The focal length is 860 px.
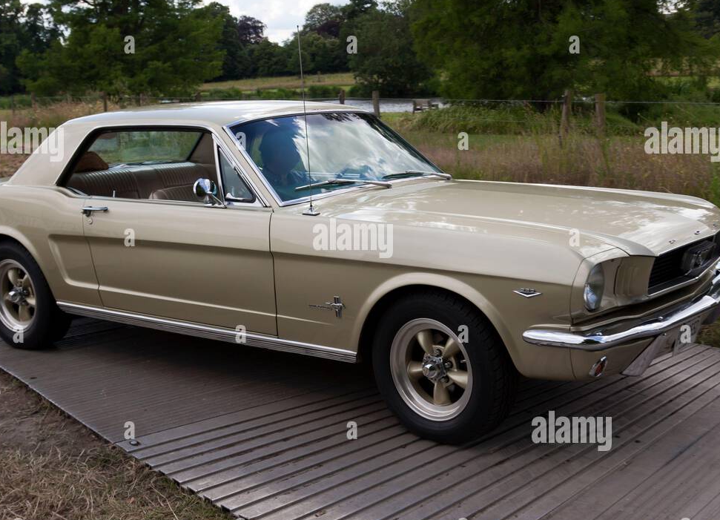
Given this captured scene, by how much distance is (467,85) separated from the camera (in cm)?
3196

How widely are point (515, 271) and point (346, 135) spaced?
1.74 m

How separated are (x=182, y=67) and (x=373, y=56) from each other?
1239 centimetres

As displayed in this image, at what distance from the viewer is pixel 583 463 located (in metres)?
3.75

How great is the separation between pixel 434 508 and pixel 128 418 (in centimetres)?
178

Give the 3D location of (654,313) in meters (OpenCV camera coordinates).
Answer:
(1.31, 0.24, 3.83)

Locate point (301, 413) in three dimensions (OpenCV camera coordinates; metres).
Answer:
(-0.30, 0.78, 4.35)

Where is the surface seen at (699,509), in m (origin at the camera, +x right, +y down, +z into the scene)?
(1.30, 0.96, 3.30)

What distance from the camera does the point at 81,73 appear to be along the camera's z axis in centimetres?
4219

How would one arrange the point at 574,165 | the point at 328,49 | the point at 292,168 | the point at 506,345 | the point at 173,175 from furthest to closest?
the point at 328,49 > the point at 574,165 > the point at 173,175 > the point at 292,168 > the point at 506,345

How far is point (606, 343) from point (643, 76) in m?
28.8

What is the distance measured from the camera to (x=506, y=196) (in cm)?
453

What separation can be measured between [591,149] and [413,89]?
43.1m

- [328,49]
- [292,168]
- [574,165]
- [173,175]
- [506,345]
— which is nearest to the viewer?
[506,345]

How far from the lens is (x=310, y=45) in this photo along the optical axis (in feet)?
23.3

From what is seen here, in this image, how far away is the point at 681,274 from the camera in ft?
13.3

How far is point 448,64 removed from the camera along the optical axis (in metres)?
32.6

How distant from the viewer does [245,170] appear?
4.45 m

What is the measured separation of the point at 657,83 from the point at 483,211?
29962 millimetres

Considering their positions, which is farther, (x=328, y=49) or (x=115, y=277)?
(x=328, y=49)

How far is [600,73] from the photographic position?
2915 centimetres

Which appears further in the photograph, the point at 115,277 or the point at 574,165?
the point at 574,165

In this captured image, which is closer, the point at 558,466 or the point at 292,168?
the point at 558,466
